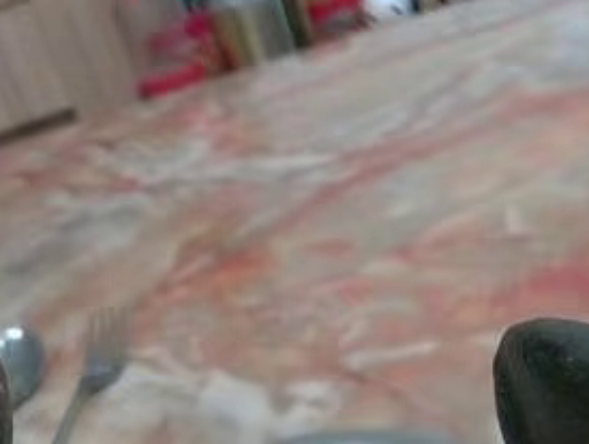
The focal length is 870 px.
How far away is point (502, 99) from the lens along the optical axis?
60.4 cm

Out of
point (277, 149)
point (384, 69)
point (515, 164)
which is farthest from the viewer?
point (384, 69)

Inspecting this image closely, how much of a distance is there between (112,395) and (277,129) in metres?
0.362

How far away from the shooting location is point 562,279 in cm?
36.7

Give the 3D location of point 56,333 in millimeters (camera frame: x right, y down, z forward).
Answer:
(-133, 62, 467)

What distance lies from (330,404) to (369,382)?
18 millimetres

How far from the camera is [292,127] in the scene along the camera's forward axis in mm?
699

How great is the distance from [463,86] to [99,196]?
11.49 inches

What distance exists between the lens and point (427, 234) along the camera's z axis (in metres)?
0.445

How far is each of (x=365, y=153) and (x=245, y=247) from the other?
12.6 cm

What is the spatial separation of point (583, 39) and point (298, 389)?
42.8 cm

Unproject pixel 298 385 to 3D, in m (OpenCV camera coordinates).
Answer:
(0.001, 0.066, 0.349)

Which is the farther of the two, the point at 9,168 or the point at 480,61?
the point at 9,168

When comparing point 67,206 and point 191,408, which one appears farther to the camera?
point 67,206

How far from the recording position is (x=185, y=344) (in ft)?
1.347

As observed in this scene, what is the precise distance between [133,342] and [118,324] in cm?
2.8

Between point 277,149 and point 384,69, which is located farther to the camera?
point 384,69

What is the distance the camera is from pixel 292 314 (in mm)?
407

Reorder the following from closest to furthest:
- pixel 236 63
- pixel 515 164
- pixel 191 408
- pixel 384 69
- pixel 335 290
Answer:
pixel 191 408, pixel 335 290, pixel 515 164, pixel 384 69, pixel 236 63

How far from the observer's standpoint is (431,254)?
423 millimetres

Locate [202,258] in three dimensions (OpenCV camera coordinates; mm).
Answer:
(-55, 22, 504)

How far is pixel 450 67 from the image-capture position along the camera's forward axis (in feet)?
2.345

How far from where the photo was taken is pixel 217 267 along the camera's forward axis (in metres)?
0.487
